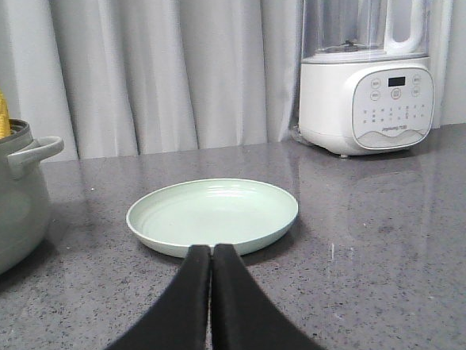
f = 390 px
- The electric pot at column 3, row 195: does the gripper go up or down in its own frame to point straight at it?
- down
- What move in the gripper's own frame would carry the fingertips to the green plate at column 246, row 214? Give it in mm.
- right: 46 mm; down: 150 mm; forward: 338 mm
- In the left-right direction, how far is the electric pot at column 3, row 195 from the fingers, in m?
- left: 0.191 m
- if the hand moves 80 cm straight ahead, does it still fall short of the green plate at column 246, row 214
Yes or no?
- no
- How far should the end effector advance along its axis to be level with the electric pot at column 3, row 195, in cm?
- 23.6 cm
